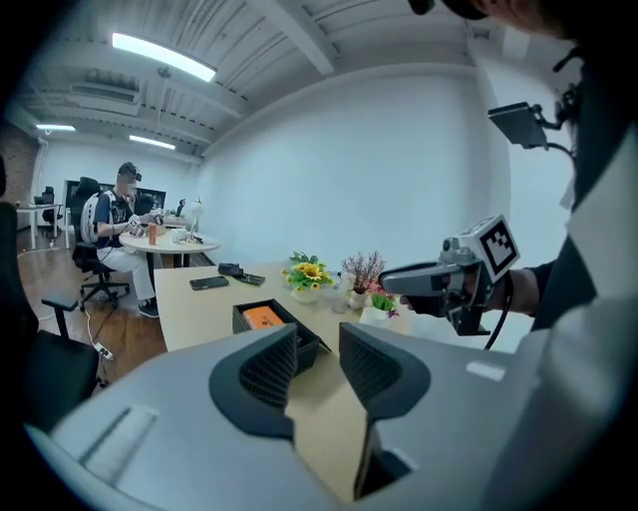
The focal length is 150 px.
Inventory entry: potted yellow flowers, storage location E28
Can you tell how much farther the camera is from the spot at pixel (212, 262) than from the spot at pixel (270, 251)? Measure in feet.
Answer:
3.1 feet.
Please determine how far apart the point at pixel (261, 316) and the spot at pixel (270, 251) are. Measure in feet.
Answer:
4.3 feet.
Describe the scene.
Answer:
A gripper's dark jaws face a light wooden table holding an open black box, small potted flowers and some dark items. Another gripper with a square marker is held on the right. In the background, a person wearing a headset sits at a round table in a white-walled office.
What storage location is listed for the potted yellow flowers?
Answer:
The listed storage location is E28.
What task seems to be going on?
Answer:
Handling tabletop items with hand-held grippers.
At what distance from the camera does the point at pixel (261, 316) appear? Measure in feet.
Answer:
1.2 feet.
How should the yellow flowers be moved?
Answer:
Grip the pot gently and keep it upright, without squeezing the blooms.
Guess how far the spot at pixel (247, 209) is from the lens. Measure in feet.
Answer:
6.1 feet.
